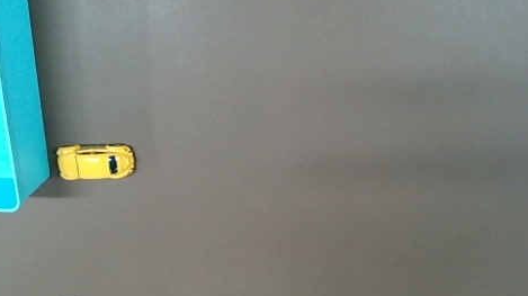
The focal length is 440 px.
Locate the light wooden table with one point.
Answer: I can't answer that: there isn't a light wooden table in the photo.
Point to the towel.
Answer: I don't see the towel anywhere in the frame.
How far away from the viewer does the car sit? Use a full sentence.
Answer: The picture puts the car at a depth of 23.1 in.
